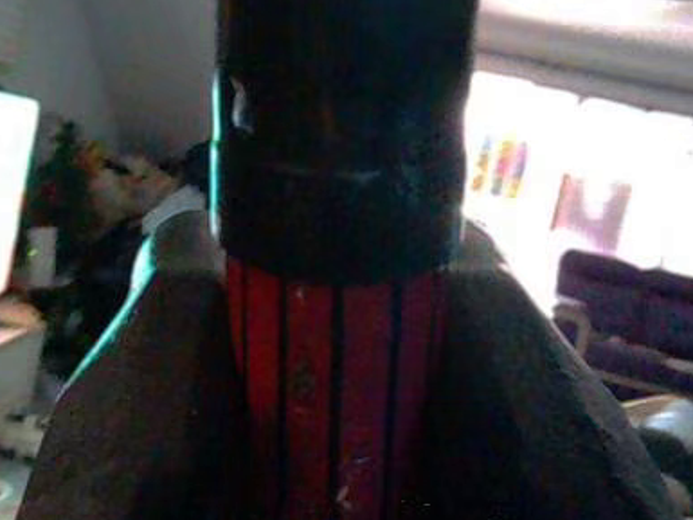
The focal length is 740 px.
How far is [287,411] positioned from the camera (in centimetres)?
6.7

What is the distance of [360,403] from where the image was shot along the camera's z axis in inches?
2.63

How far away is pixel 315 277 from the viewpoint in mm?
62

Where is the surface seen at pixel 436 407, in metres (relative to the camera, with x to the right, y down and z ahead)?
(0.008, 0.013, 0.069)

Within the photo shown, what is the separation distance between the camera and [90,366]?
6.5 centimetres

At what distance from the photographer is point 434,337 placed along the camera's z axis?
68 mm

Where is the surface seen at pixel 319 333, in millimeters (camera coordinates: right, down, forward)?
(-2, 6, 64)

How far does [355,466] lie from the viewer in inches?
2.73

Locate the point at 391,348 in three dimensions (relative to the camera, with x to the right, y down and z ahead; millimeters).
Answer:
(4, 8, 66)

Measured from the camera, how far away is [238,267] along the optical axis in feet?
0.215

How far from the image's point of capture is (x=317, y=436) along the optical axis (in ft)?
0.222

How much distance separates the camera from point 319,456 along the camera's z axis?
0.069 meters
